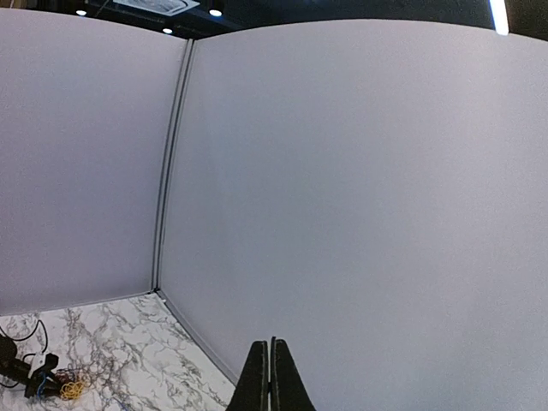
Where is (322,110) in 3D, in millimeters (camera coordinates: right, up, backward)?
(107, 180, -545)

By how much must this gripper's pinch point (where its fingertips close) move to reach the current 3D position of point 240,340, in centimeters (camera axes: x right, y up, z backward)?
(-7.3, -31.9, -64.8)

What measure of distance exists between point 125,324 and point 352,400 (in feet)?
2.39

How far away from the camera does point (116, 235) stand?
3.116 feet

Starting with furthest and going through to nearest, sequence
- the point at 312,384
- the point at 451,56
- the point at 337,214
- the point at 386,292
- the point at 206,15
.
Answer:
1. the point at 206,15
2. the point at 312,384
3. the point at 337,214
4. the point at 386,292
5. the point at 451,56

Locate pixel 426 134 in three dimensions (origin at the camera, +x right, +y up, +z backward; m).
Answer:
(0.248, 0.106, -0.405)

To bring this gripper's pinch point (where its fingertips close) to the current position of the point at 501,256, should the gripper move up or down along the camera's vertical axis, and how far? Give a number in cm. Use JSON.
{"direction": "down", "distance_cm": 2.4}

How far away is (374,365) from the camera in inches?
18.48

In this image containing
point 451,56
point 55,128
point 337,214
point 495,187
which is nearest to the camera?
point 495,187

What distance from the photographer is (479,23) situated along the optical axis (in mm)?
1932

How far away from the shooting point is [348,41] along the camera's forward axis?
0.49 metres

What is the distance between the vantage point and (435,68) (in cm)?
38.2

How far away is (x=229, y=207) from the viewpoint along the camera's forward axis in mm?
760

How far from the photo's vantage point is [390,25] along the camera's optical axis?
426 millimetres

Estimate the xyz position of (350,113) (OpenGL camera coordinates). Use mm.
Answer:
(151, 162, -502)

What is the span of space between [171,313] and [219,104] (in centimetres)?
72.4

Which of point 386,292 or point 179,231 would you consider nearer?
point 386,292

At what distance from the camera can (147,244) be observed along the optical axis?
1053 millimetres

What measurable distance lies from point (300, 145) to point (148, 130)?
0.58m

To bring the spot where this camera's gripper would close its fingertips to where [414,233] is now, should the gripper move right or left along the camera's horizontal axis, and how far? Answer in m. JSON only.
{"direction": "right", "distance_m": 0.234}

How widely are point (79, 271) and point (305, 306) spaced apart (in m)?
0.79

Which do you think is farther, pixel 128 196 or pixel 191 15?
pixel 191 15

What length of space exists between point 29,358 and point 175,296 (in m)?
0.57

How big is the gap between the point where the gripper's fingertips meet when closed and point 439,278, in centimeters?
40.9

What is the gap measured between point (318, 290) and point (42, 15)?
1003mm

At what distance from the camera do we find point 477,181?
353 millimetres

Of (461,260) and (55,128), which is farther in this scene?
(55,128)
